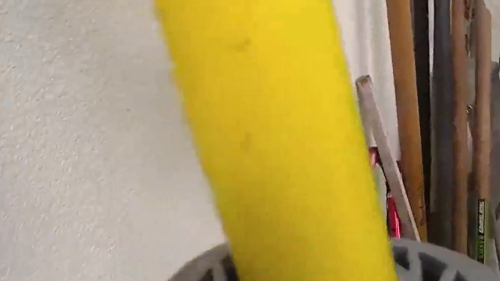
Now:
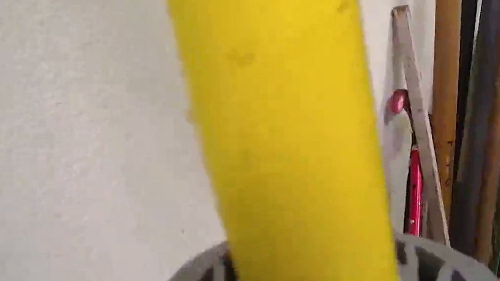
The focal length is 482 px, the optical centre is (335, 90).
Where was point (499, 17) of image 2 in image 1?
[449, 61]
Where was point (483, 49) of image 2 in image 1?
[439, 94]
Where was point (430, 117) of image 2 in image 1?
[399, 165]
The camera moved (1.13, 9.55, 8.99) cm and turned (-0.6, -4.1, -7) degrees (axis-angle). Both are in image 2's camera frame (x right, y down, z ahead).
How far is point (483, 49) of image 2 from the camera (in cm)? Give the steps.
In image 1: (439, 94)
Lens distortion: small
Without the rotation = (439, 94) rotated by (0.6, 4.1, 7) degrees = (475, 104)
Disparity in y = 104 - 49 = 55 px
Pixels from centre = 104 - 90 = 14 px
Depth = (focal length * move down - pixels from centre * move ahead) / disparity = (482 * 9.55 - 14 * 8.99) / 55 = (4603.1 - 125.86) / 55 = 4477.24 / 55 = 81.4 cm
